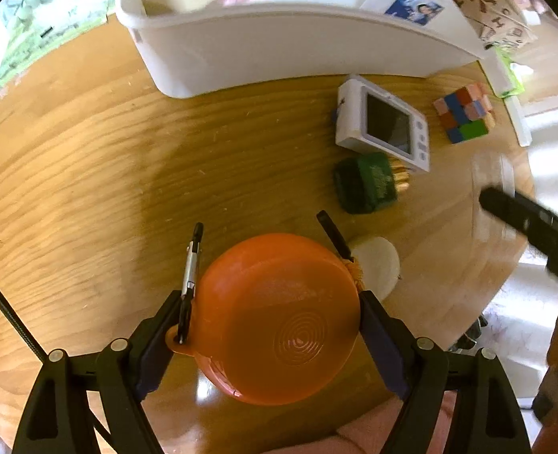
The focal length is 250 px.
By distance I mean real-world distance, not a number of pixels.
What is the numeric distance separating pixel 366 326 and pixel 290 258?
0.047 metres

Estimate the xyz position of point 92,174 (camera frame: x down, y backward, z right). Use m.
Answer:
(-0.036, -0.127, -0.125)

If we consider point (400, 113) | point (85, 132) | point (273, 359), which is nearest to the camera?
point (273, 359)

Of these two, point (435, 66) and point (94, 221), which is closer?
point (94, 221)

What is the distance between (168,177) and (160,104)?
0.054 m

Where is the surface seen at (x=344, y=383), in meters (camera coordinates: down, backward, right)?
(0.135, -0.177, 0.058)

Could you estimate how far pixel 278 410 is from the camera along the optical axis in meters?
0.161

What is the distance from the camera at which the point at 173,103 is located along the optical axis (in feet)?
0.464

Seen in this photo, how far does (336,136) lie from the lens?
0.160m

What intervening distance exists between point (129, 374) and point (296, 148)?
0.160m

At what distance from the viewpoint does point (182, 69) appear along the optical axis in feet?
0.340

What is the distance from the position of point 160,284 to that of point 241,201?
0.246 ft

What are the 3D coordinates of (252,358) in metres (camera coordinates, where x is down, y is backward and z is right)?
(0.047, -0.080, -0.009)

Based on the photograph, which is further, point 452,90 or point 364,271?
point 452,90

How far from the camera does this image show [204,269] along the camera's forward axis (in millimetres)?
148

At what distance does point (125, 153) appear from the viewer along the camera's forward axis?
0.133m

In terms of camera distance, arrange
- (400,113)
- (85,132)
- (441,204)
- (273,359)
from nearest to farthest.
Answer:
(273,359) → (85,132) → (400,113) → (441,204)

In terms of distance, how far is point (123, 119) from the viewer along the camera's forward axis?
0.432 feet

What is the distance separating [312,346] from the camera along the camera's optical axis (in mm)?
89

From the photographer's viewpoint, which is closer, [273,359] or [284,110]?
[273,359]

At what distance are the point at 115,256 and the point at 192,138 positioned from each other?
0.092m

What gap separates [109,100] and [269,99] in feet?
0.390

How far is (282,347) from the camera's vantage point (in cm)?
8.4
